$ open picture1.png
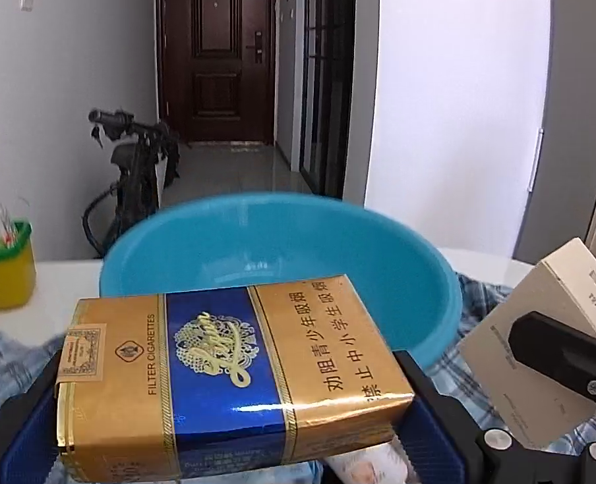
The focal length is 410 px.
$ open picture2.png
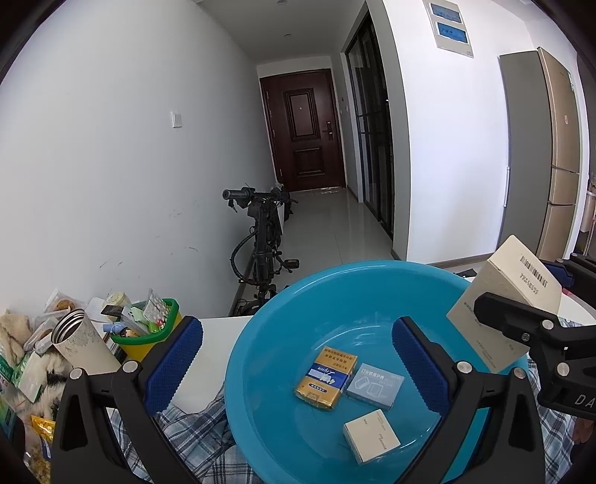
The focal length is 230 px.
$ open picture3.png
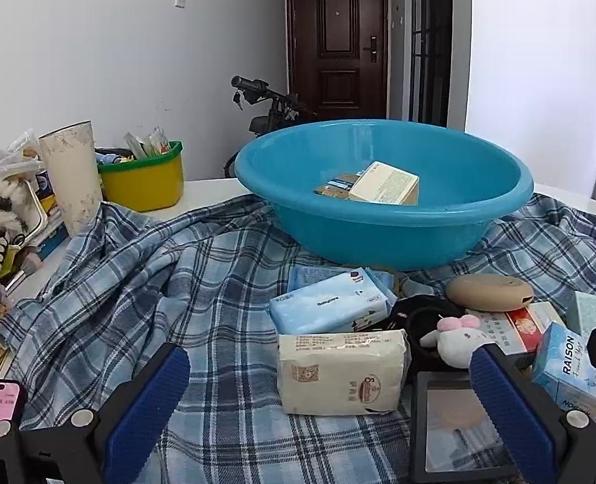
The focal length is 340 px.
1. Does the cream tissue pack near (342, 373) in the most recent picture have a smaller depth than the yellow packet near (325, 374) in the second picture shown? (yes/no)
Yes.
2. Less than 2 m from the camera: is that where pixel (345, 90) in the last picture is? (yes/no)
No.
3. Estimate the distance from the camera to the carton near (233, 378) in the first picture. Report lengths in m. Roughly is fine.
0.1 m.
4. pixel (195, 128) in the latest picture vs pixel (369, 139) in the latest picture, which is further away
Pixel (195, 128) in the latest picture.
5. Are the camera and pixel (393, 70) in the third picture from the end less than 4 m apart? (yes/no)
Yes.
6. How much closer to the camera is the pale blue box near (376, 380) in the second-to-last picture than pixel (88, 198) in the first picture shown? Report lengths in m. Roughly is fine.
1.5 m.
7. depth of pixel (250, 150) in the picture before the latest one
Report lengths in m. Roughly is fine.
2.4 m.
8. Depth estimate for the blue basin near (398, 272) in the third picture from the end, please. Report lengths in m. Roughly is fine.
0.5 m.
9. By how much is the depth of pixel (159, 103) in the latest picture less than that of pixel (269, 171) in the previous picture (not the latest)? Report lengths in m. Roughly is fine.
2.2 m.
